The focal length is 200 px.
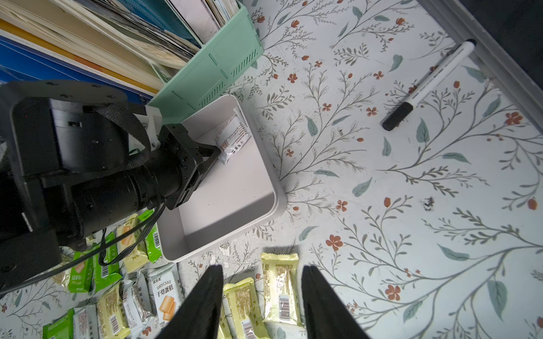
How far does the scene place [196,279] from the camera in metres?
0.316

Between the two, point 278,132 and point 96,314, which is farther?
point 96,314

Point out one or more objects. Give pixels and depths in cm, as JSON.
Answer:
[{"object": "whitish foil packet", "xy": [233, 135], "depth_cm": 32.7}, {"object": "table", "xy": [386, 174], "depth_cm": 26.7}]

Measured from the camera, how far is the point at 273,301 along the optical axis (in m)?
0.266

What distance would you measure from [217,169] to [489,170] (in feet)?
1.187

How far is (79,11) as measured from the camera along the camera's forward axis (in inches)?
8.71

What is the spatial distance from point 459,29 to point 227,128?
361 millimetres

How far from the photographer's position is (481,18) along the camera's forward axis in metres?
0.273

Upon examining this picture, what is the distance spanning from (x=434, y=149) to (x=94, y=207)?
38.2cm

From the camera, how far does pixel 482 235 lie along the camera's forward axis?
228mm

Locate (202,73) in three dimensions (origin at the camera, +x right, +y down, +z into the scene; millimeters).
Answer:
(-116, -150, 319)

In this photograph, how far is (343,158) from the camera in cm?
28.7

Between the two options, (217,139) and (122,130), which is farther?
(217,139)

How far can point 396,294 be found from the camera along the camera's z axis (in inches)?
9.43

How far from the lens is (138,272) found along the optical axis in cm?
32.9

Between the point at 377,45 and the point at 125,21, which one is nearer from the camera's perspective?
the point at 125,21

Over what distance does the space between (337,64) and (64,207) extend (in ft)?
1.233

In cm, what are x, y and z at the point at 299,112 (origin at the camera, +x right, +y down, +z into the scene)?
(4.5, -8.7, 32.1)
